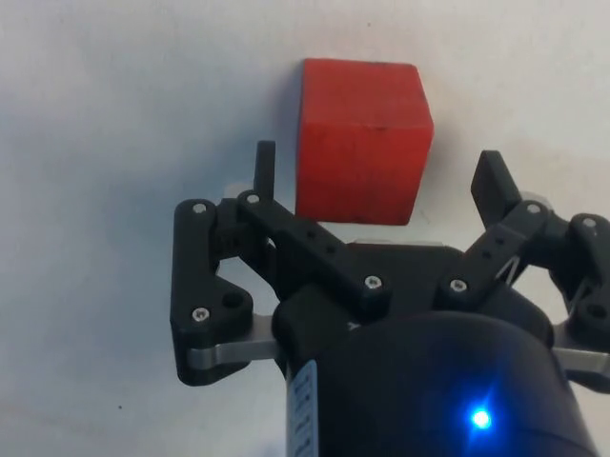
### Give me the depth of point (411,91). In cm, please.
23.2 centimeters

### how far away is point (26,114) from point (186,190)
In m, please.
0.080 meters

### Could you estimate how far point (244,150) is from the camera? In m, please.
0.281 meters

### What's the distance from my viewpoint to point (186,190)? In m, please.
0.298 meters

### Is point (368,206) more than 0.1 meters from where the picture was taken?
Yes

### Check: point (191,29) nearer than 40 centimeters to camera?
Yes

